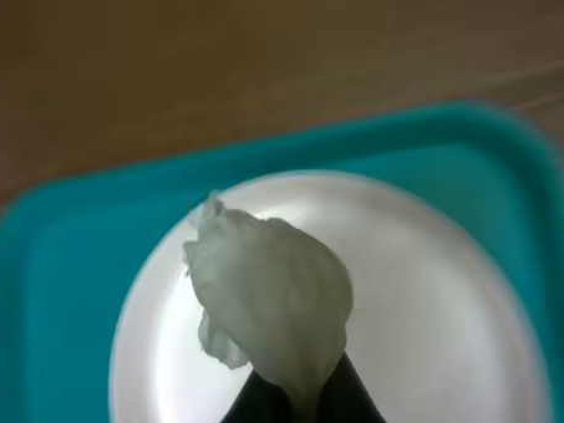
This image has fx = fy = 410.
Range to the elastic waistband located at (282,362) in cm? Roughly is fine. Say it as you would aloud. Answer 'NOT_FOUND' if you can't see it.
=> NOT_FOUND
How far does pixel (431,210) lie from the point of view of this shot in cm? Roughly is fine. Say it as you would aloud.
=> Nineteen centimetres.
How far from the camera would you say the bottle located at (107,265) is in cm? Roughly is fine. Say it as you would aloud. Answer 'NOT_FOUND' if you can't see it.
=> NOT_FOUND
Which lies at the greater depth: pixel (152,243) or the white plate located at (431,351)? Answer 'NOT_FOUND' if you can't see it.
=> Pixel (152,243).
